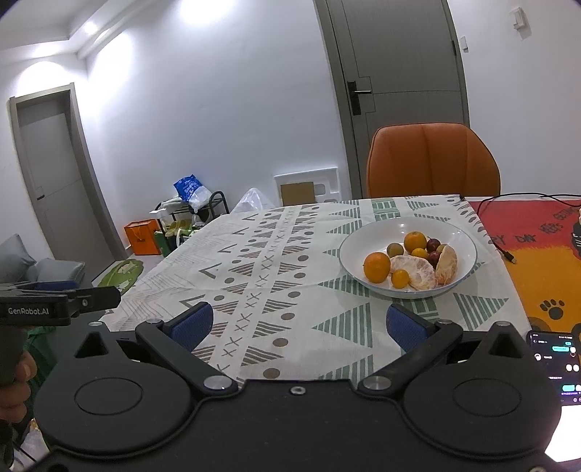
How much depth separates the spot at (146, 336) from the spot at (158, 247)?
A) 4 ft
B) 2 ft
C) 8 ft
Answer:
C)
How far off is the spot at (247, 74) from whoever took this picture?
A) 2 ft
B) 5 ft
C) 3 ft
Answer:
B)
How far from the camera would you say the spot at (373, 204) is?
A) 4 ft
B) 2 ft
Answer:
B)
